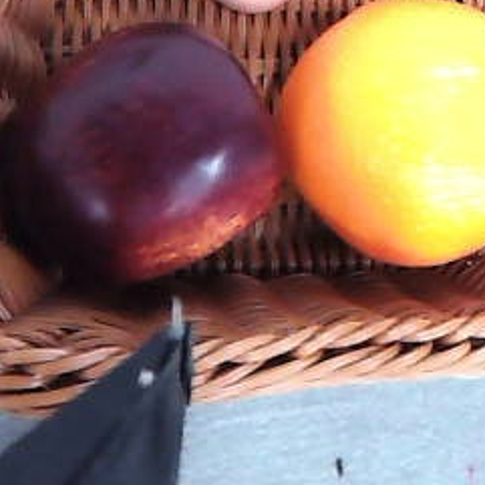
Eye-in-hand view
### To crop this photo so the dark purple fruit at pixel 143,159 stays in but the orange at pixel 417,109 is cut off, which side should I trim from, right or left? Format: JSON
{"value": "right"}

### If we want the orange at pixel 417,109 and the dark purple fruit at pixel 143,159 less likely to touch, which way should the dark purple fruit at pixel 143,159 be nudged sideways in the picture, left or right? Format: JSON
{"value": "left"}

